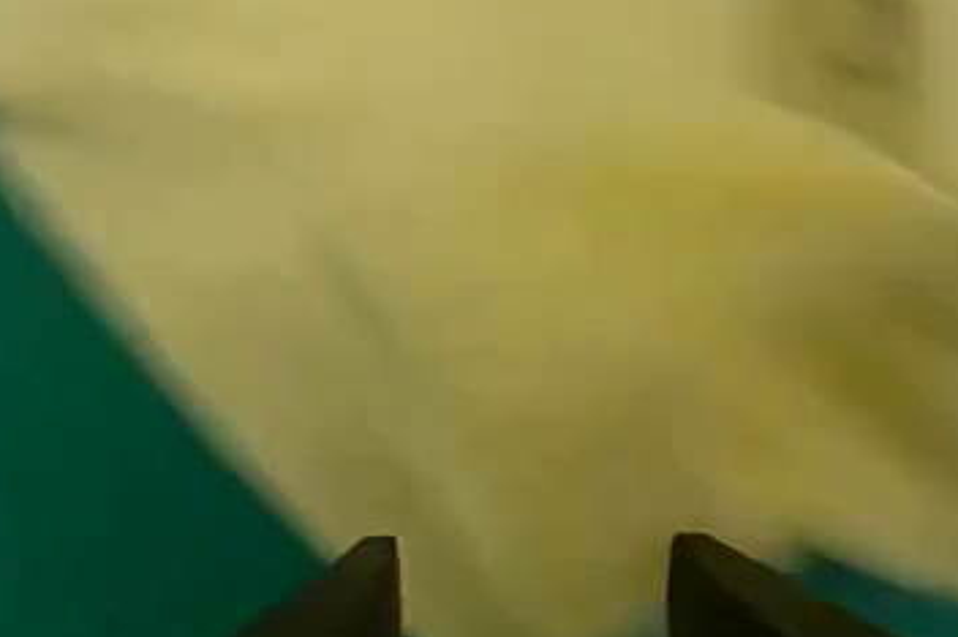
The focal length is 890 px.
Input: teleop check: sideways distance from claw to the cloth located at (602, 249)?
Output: right: 0.012 metres
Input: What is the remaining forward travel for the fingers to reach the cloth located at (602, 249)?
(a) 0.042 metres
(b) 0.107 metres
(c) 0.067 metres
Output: a
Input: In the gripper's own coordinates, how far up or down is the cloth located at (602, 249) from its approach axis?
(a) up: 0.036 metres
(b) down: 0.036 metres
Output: a
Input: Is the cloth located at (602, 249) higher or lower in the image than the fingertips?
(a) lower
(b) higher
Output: b
